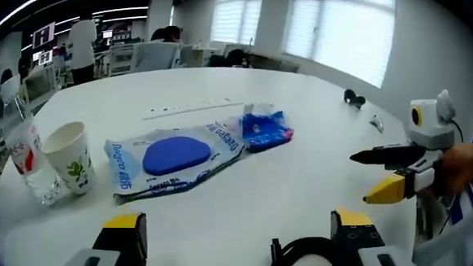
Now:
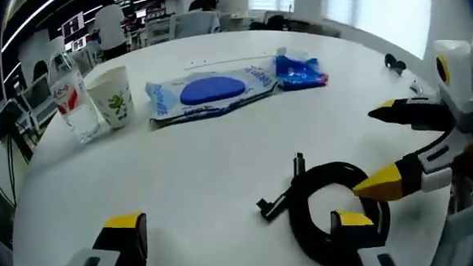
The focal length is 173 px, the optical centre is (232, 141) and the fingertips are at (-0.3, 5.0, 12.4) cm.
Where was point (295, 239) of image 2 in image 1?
out of view
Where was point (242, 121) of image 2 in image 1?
[211, 196]
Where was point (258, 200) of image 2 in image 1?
out of view
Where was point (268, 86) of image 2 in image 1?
[235, 151]
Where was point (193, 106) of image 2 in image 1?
[158, 177]
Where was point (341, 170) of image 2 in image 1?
[315, 243]
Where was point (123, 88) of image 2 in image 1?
[82, 153]
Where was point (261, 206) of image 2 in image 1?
out of view
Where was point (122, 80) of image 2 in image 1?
[80, 144]
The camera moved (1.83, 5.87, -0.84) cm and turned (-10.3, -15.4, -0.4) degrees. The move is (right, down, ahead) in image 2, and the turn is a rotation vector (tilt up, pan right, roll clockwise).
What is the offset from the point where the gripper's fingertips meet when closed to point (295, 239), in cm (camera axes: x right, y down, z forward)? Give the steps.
In image 1: out of view, so can't triangulate
Estimated depth ≈ 11.6 cm
Right of the camera ≈ 5.1 cm
Down from the camera ≈ 7.9 cm
Offset = (right, down, depth) − fingertips = (5.1, 7.9, 11.6) − (-0.3, 5.0, 12.4) = (5.4, 2.9, -0.8) cm
Would closing now pinch that exact spot? no
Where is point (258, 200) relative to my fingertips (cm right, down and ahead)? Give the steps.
In image 1: out of view, so can't triangulate
Estimated depth ≈ 14.6 cm
Right of the camera ≈ 2.3 cm
Down from the camera ≈ 5.2 cm
Offset = (right, down, depth) − fingertips = (2.3, 5.2, 14.6) − (-0.3, 5.0, 12.4) = (2.6, 0.2, 2.2) cm
Would closing now pinch that exact spot? no
